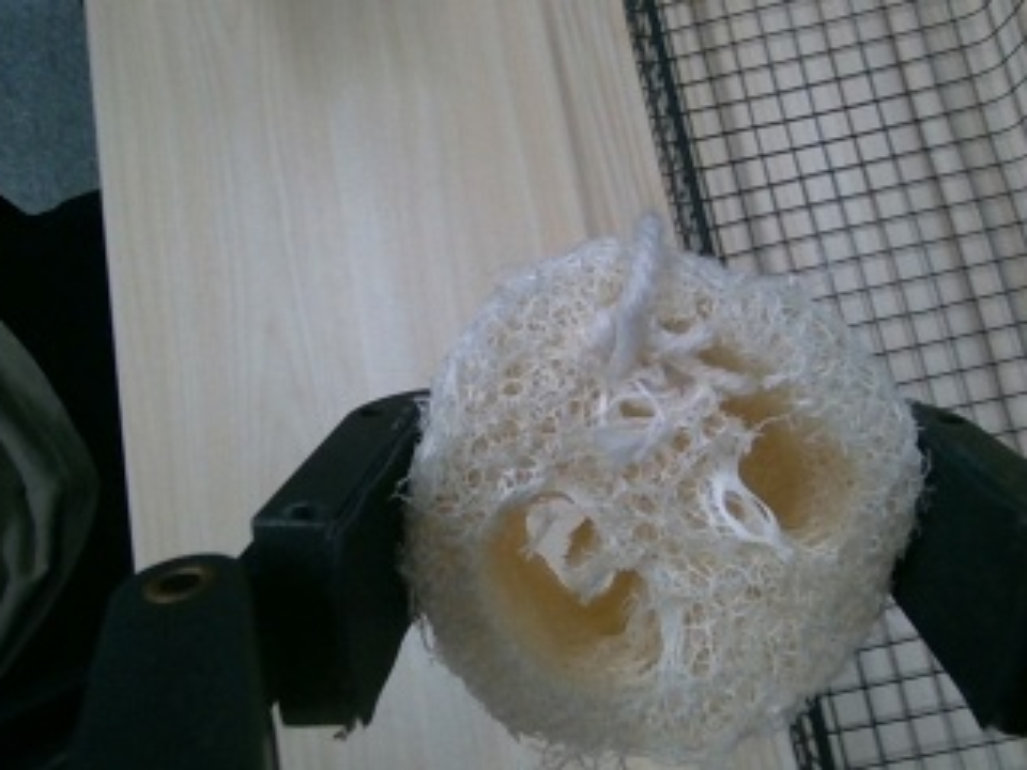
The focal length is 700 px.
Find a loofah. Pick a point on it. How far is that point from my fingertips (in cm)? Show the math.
Where the fingertips would meet: pixel (634, 438), depth ≈ 11.2 cm
Loofah: pixel (669, 463), depth ≈ 6.5 cm
Forward = object depth - fingertip depth = 6.5 - 11.2 = -4.7 cm
Right of the fingertips ≈ 0.0 cm
Down from the fingertips ≈ -0.1 cm
Total distance = √(forward² + right² + down²) = √((-4.7)² + 0.0² + (-0.1)²) = 4.7 cm
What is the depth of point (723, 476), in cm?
6.6
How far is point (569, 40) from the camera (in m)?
0.30
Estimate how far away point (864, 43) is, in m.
0.29
